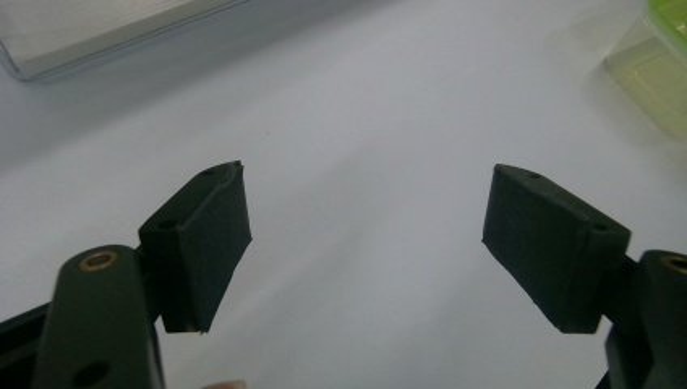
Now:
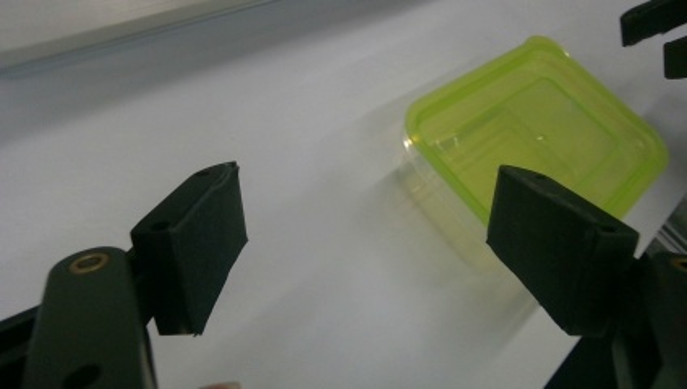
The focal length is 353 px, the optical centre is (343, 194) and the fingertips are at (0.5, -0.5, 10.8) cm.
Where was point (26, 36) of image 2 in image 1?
[56, 39]
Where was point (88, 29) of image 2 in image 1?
[114, 28]
